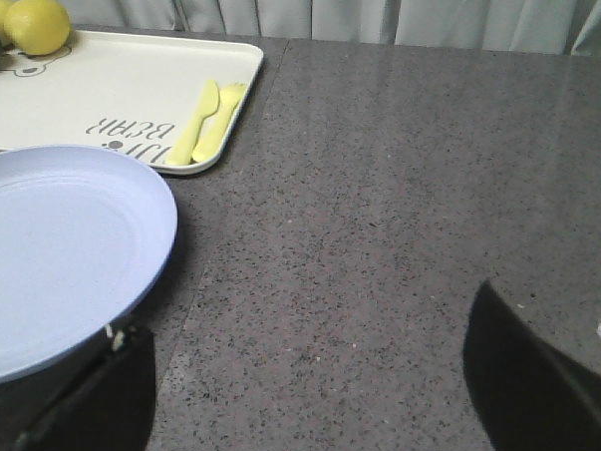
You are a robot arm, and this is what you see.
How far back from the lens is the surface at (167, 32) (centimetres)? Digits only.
68.1

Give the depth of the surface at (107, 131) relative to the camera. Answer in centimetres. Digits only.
49.3

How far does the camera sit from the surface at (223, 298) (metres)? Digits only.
0.347

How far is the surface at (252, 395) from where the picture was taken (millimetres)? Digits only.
295

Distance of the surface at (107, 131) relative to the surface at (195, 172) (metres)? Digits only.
0.123

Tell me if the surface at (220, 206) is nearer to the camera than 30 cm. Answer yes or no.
No

